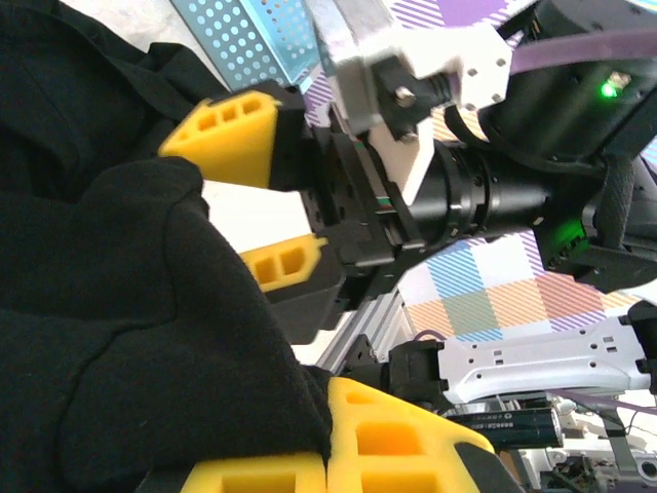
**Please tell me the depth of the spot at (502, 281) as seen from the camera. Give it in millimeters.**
736 millimeters

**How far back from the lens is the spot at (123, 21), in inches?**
15.9 inches

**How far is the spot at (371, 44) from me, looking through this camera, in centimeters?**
11.9 centimeters

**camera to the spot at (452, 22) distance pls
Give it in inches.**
24.9 inches

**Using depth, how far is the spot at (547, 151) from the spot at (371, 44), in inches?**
4.1 inches

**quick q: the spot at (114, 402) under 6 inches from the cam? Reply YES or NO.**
YES

